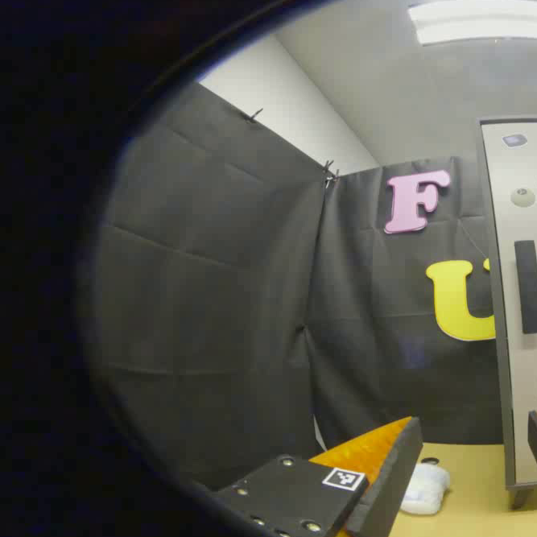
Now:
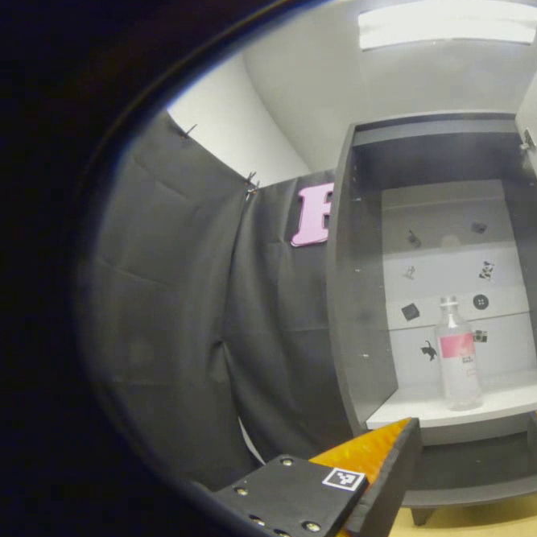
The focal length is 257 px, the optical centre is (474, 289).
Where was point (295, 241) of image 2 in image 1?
[388, 229]
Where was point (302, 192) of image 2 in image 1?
[391, 181]
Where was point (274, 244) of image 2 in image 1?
[365, 230]
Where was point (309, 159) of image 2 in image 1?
[378, 153]
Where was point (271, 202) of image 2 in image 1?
[357, 190]
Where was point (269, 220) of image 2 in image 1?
[357, 208]
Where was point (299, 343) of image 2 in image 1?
[395, 328]
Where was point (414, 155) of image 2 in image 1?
hidden
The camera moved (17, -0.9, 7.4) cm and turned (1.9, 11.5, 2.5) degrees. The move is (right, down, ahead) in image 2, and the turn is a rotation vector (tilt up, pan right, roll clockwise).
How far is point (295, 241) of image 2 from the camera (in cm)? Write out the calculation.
In image 1: (388, 229)
Lens distortion: too large to triangulate
Estimated depth ~ 85.6 cm
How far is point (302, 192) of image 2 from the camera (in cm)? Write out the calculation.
In image 1: (391, 181)
Lens distortion: too large to triangulate
Estimated depth ~ 92.0 cm
